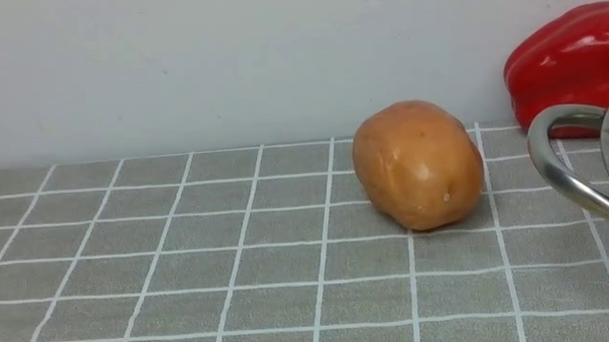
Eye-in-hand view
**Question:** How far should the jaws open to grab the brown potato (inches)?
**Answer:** roughly 2.4 in

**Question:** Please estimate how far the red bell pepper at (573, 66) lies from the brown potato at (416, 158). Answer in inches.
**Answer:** roughly 4.9 in

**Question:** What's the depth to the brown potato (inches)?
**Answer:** roughly 16.8 in

